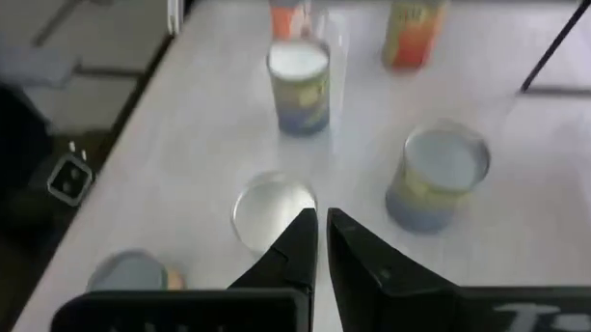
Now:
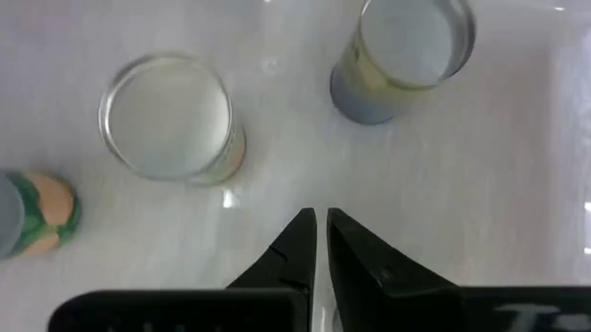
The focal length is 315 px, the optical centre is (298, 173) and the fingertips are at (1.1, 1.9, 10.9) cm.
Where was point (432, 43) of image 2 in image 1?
[458, 162]
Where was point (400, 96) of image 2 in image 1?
[442, 202]
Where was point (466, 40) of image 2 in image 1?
[483, 156]
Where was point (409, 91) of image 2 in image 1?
[447, 195]
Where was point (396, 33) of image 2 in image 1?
[431, 156]
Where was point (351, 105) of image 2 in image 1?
[404, 214]
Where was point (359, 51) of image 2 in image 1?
[405, 171]
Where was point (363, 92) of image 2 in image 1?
[413, 201]
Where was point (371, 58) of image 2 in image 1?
[414, 170]
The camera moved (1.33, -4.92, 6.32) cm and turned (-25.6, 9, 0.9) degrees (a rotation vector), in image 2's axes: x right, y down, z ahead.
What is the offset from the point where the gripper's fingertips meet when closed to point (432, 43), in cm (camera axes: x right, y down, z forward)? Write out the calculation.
In image 1: (458, 162)
Lens distortion: small
Corrected for the turn = (458, 162) rotated by (25.6, -9, -0.9) degrees = (413, 12)
Disparity in y = 12 - 43 = -31 px
Pixels from centre = 12 - 173 = -161 px
Depth = (focal length * move down - pixels from centre * move ahead) / disparity = (315 * (-4.92) - (-161) * 6.32) / (-31) = (-1549.8 - (-1017.52)) / (-31) = -532.28 / (-31) = 17.2 cm
Right of the camera = (x - centre x) * depth / focal length = (432 - 298) * 17.2 / 315 = 7.3 cm
Down from the camera = (y - centre y) * depth / focal length = (43 - 173) * 17.2 / 315 = -7.1 cm
From the fingertips = (right, down, depth) - fingertips = (7.3, -7.1, 17.2) - (1.1, 1.9, 10.9) = (6.2, -9.0, 6.3) cm
Is that point where the fingertips would close? no
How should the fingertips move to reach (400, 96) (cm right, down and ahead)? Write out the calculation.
In image 1: (442, 202)
Lens distortion: small
Corrected for the turn = (442, 202) rotated by (25.6, -9, -0.9) degrees = (391, 57)
Disparity in y = 57 - 96 = -39 px
Pixels from centre = 57 - 173 = -116 px
Depth = (focal length * move down - pixels from centre * move ahead) / disparity = (315 * (-4.92) - (-116) * 6.32) / (-39) = (-1549.8 - (-733.12)) / (-39) = -816.68 / (-39) = 20.9 cm
Right of the camera = (x - centre x) * depth / focal length = (400 - 298) * 20.9 / 315 = 6.8 cm
Down from the camera = (y - centre y) * depth / focal length = (96 - 173) * 20.9 / 315 = -5.1 cm
From the fingertips = (right, down, depth) - fingertips = (6.8, -5.1, 20.9) - (1.1, 1.9, 10.9) = (5.7, -7.0, 10.0) cm
Is that point where the fingertips would close? no
